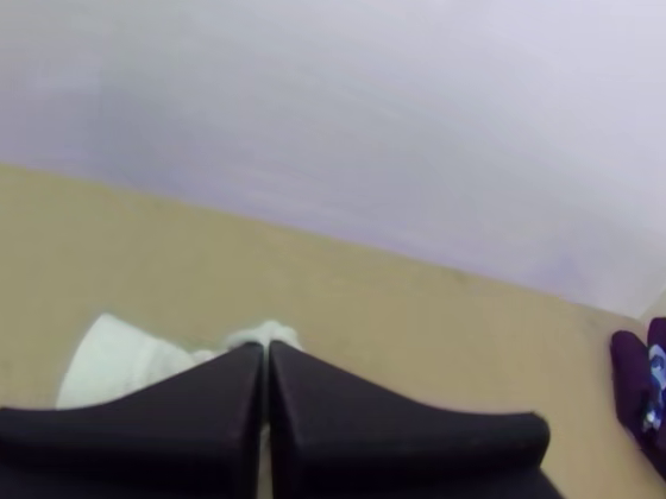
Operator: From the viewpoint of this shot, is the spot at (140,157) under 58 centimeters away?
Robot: yes
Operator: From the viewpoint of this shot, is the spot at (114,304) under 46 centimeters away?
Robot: yes
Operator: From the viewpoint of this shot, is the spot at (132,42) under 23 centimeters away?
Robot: no
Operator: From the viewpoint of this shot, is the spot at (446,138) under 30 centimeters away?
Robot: no
